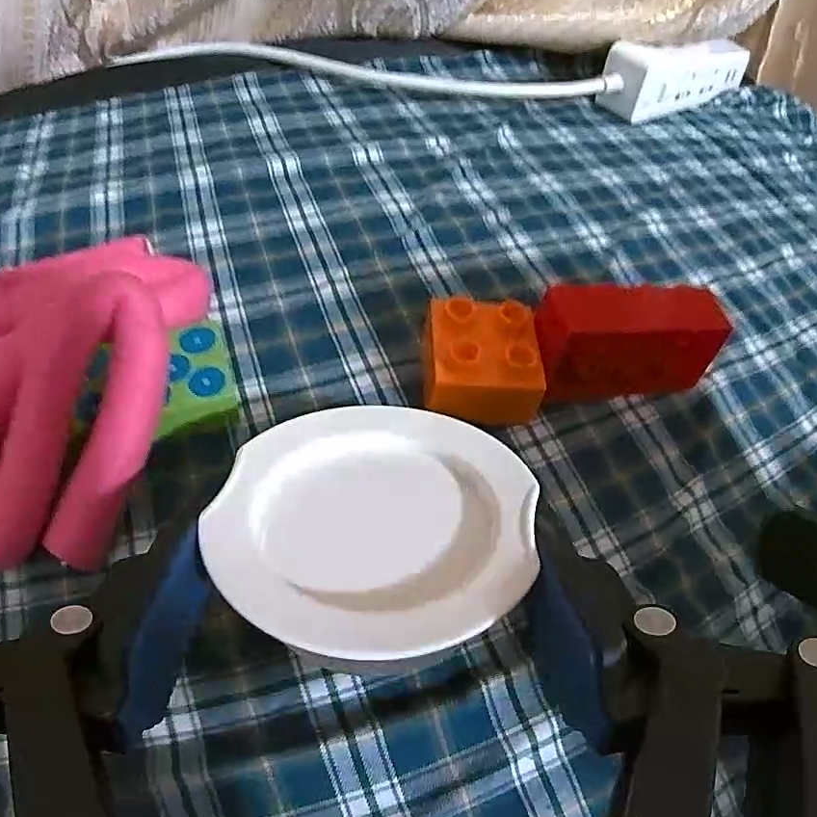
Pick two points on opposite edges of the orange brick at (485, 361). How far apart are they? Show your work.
Actual span ≈ 3.3 cm
Endpoints: (423, 361), (541, 361)
Apparent span = 541 - 423 = 118 px
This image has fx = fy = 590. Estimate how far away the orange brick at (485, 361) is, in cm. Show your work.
Distance from the camera = focal length · actual span / apparent span = 590 · 3.3 / 118 = 16.5 cm
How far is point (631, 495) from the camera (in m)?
0.15
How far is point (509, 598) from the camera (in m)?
0.09
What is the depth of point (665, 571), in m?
0.14
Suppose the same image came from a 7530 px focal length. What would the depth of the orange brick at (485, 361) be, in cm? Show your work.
Distance from the camera = focal length · actual span / apparent span = 7530 · 3.3 / 118 = 210.6 cm
